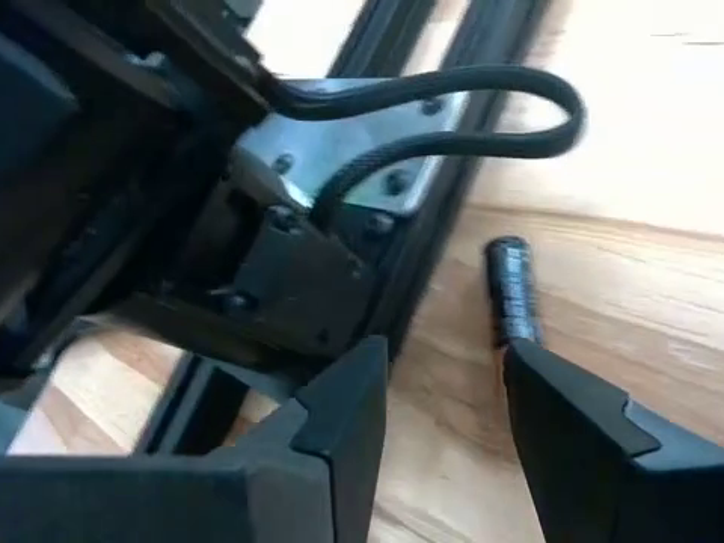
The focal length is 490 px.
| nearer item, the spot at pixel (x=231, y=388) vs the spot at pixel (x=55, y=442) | spot at pixel (x=231, y=388) |
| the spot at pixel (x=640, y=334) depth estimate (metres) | 0.119 |
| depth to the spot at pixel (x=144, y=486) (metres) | 0.037 |
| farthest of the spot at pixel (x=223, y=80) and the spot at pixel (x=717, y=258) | spot at pixel (x=717, y=258) |
